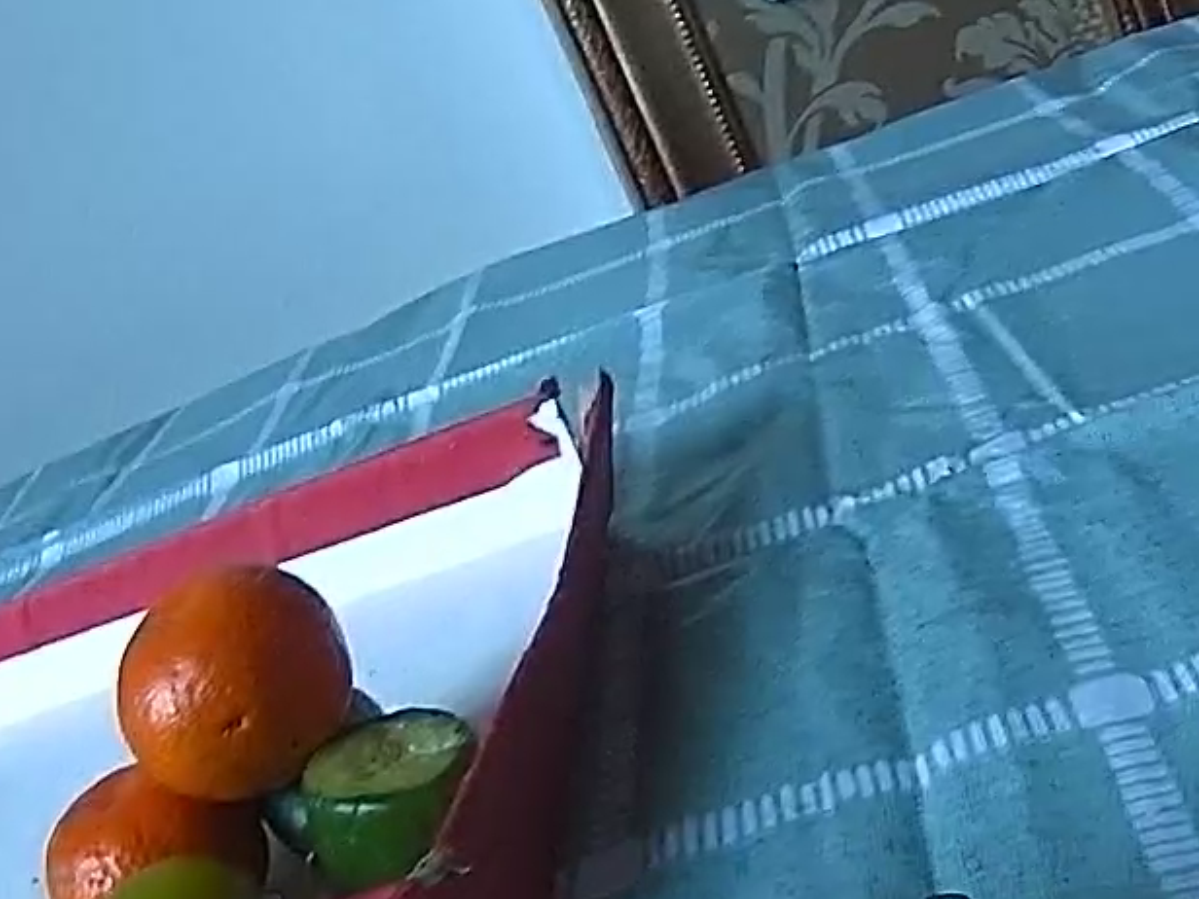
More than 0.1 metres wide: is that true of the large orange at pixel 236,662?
nope
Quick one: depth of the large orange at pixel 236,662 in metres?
0.250 metres
